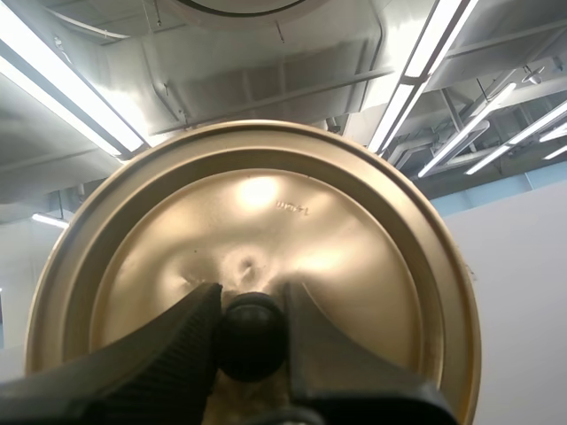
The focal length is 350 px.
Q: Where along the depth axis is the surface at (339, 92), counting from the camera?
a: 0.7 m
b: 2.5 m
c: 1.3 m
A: b
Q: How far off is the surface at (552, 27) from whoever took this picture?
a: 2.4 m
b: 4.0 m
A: a
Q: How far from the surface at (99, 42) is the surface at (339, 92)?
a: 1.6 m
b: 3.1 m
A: a
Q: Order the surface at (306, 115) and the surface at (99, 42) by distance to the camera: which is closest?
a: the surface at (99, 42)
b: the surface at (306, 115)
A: a
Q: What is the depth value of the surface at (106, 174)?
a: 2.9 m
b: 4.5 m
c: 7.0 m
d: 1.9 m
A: a
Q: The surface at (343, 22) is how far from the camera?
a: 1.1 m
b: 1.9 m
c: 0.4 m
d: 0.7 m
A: b
